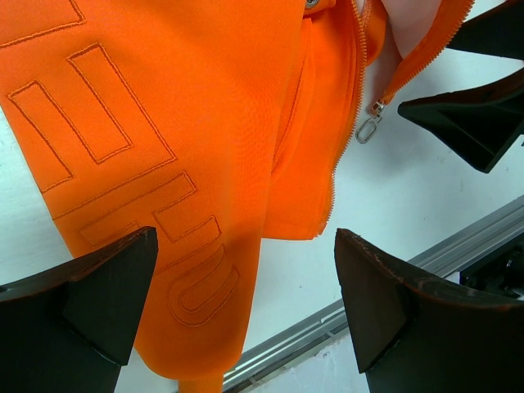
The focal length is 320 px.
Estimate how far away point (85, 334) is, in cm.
9.0
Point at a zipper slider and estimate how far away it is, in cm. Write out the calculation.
Pixel: (368, 128)
Edge pixels: (358, 142), (384, 104)
Span in the image = sqrt((384 - 358)^2 + (142 - 104)^2) = 46 px
Physical span: about 4.2 cm
Distance from the camera = focal length * physical span / span in the image = 320 * 4.2 / 46 = 29.2 cm
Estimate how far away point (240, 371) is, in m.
0.295
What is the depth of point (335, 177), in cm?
29.5
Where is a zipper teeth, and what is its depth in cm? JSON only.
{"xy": [391, 90], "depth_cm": 27.8}
